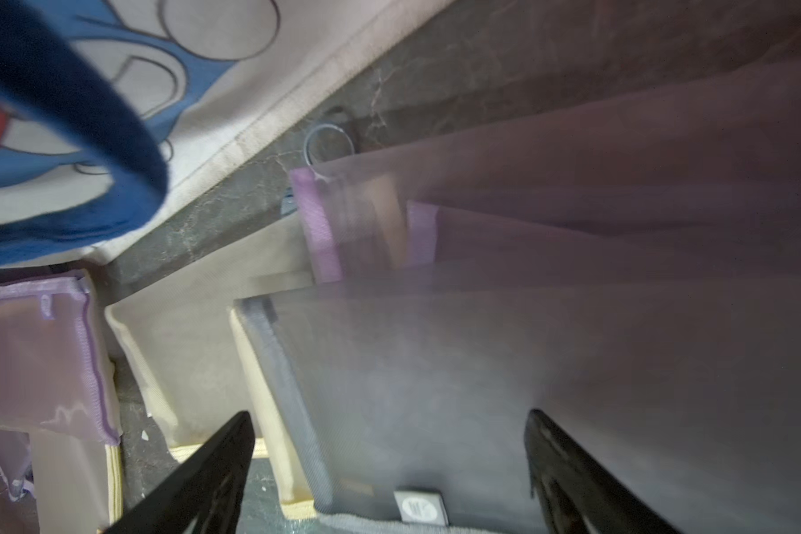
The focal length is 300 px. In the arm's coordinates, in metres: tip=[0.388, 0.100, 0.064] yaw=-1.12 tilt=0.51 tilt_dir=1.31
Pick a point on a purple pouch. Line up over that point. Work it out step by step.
Purple pouch: pixel (38, 358)
Going straight down, the gripper lands at: (427, 363)
Error right in the picture: about -0.322 m
Error up in the picture: about -0.048 m
Picture right, in the arm's axes = (cos(yaw), sin(yaw)) = (cos(-1.12), sin(-1.12)) = (0.436, -0.900)
Picture up, in the arm's axes = (-sin(yaw), cos(yaw)) = (0.900, 0.436)
Move = error right * picture right + error up * picture up = -0.322 * (0.436, -0.900) + (-0.048) * (0.900, 0.436) = (-0.184, 0.269) m
New position = tip + move = (0.388, 0.100) + (-0.184, 0.269) = (0.204, 0.369) m
Length of the move = sqrt((-0.184)^2 + 0.269^2) = 0.326 m
Lined up before moving (within 0.02 m)? 0.326 >= 0.02, so no
